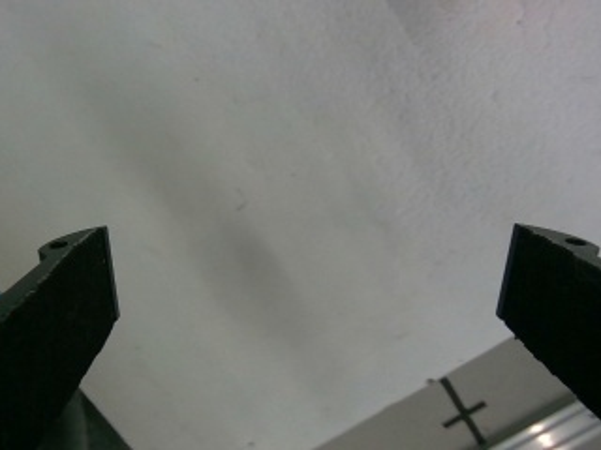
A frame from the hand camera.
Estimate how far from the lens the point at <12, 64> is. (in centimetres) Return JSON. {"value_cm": 13.4}
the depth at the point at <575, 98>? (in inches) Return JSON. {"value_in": 6.2}
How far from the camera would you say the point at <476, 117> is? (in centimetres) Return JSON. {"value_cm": 15.4}
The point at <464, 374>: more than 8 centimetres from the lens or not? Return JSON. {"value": true}
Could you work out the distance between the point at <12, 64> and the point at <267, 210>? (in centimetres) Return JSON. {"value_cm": 10.5}
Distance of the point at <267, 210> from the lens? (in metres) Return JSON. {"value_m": 0.153}
